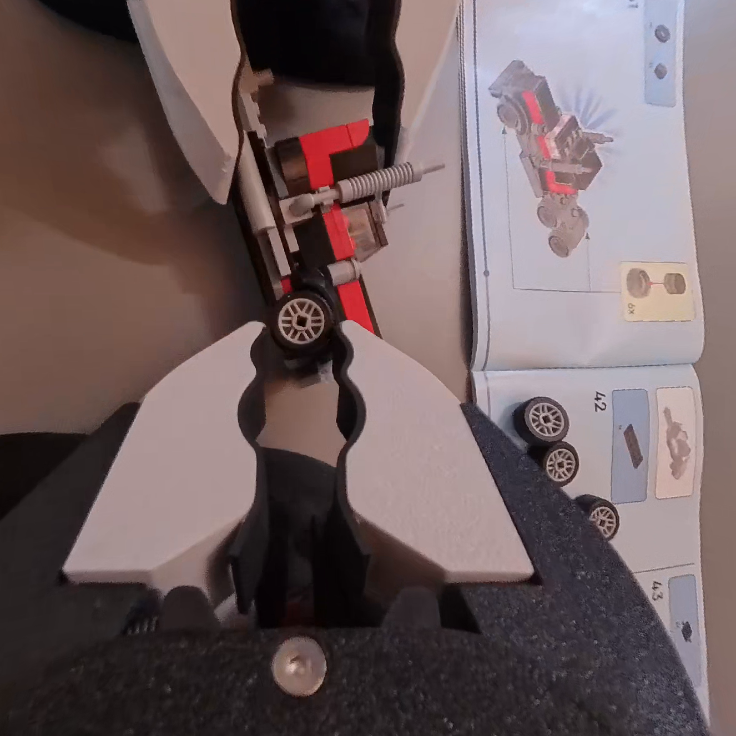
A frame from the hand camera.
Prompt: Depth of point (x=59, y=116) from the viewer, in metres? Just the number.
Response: 0.151

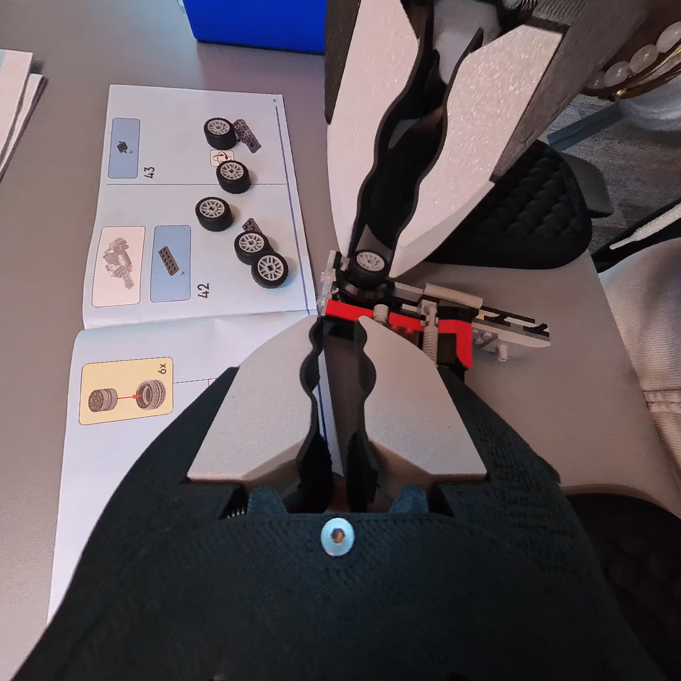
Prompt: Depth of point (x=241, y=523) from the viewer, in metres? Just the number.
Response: 0.051

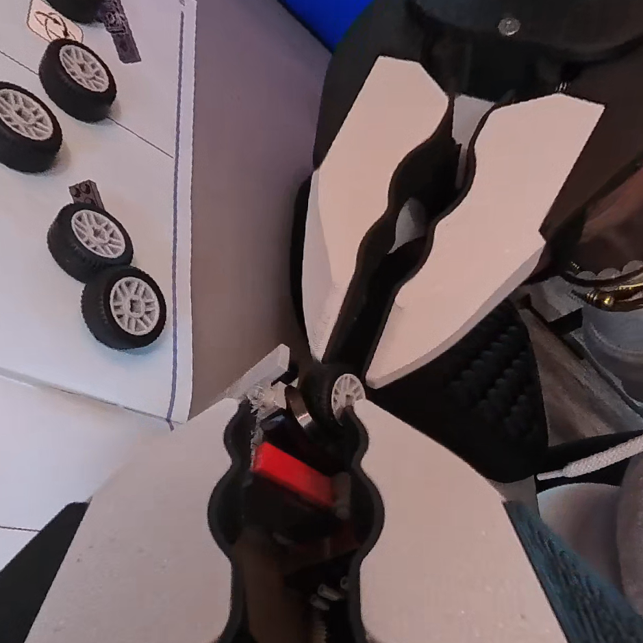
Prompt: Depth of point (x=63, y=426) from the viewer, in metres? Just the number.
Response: 0.130

